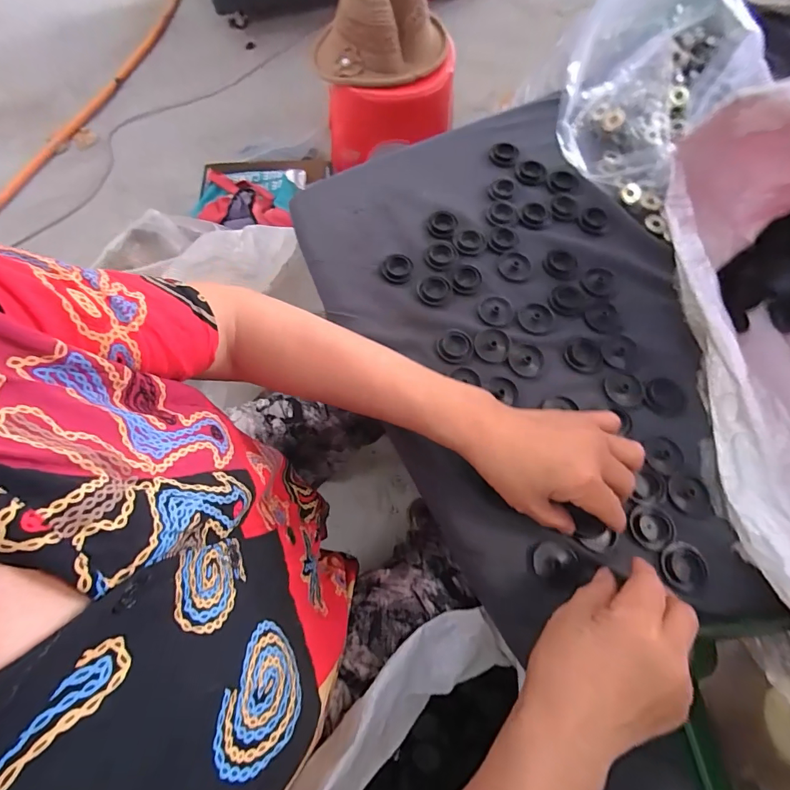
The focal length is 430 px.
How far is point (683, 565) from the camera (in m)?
0.336
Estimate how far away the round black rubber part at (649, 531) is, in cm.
35.2
